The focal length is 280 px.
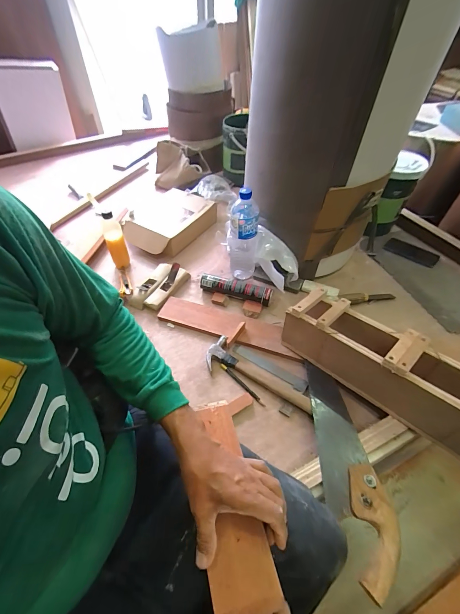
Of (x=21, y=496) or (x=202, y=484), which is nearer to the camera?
(x=21, y=496)

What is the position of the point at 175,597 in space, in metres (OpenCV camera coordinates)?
(-0.066, 0.355, 0.300)

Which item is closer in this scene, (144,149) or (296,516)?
(296,516)

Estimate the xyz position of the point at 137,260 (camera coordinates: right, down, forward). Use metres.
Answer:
(-0.319, -0.153, 0.942)

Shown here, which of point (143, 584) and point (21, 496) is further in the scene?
point (143, 584)

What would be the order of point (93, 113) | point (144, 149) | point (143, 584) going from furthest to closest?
point (93, 113), point (144, 149), point (143, 584)

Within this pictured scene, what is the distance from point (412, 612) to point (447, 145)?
1.262 meters

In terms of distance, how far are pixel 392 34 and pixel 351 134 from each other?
0.433ft

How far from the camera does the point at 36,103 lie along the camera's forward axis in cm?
141.3

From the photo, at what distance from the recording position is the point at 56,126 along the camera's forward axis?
1.499 meters

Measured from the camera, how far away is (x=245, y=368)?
0.661 m

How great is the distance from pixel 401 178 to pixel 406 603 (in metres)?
1.075

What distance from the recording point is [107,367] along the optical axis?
37.6 cm

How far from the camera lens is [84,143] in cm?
140.1

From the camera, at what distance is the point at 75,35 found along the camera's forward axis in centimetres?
163.3

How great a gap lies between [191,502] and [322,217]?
2.109 ft

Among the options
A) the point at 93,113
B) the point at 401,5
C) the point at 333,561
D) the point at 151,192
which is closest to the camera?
the point at 333,561

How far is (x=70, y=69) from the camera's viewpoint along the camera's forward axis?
5.163 feet

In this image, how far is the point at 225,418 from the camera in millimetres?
450

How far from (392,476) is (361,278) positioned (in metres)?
0.602

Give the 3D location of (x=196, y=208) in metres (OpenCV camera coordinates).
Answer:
(-0.124, -0.341, 1.016)

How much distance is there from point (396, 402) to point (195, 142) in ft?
3.940

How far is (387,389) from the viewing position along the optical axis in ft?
1.780
